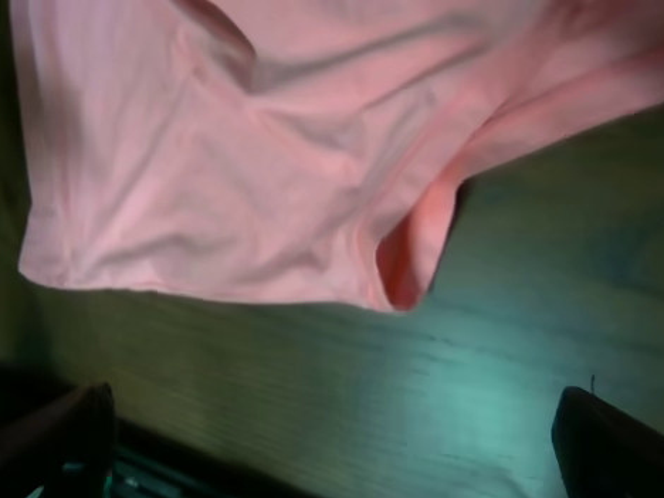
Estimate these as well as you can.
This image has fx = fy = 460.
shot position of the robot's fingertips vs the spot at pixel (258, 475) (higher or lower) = higher
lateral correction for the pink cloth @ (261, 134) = left
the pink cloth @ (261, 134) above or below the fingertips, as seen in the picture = above
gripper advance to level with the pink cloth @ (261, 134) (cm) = 20.8
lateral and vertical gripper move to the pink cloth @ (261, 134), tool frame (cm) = left: 4.5, up: 2.2
